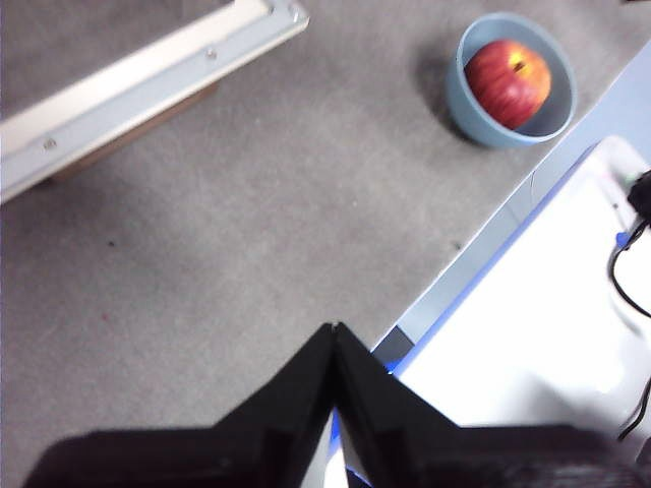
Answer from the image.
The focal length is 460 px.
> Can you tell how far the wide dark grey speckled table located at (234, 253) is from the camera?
13.3 in.
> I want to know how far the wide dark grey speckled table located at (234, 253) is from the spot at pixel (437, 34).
11.8 in.
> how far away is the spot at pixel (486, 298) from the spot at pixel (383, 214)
4.5 in.
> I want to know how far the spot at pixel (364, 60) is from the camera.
16.5 in.
